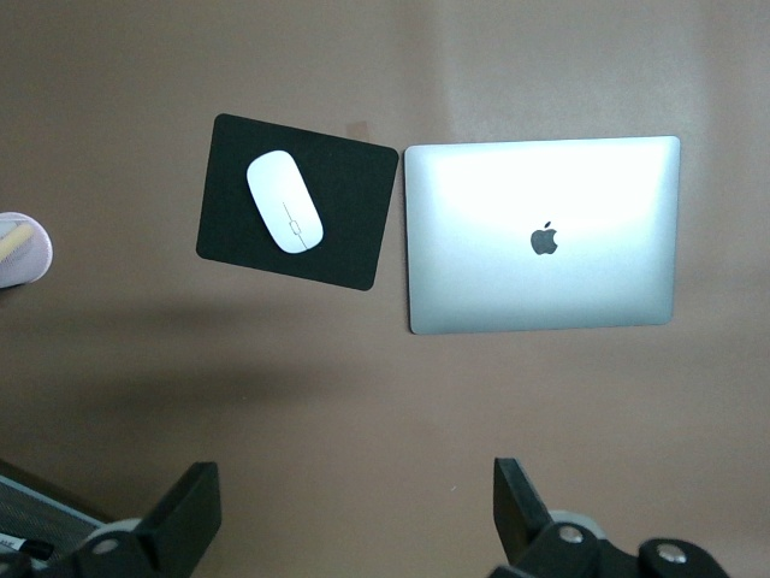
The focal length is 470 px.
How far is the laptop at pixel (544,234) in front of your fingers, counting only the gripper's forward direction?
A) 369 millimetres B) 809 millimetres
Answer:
A
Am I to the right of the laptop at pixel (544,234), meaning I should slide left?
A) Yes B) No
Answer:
B
